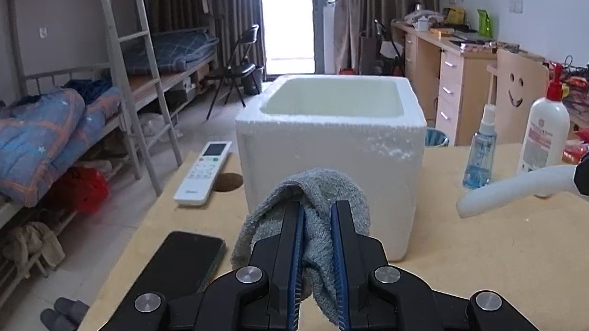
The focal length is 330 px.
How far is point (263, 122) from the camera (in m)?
0.29
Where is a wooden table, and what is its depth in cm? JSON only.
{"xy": [529, 288], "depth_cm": 26.8}
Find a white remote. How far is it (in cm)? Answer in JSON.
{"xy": [205, 173], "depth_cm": 48.7}
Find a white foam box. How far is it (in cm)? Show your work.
Location: (330, 149)
Opposite edges: (237, 148), (420, 172)
Size in pixels = √((420 − 237)² + (172 − 148)²) = 185 px
True size ≈ 17.1 cm
Depth = focal length × true size ÷ size in pixels = 330 × 17.1 ÷ 185 = 30.5 cm
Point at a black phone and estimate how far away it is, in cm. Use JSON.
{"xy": [185, 262], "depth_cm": 32.1}
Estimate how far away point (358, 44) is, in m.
3.45
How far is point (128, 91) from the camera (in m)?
1.52
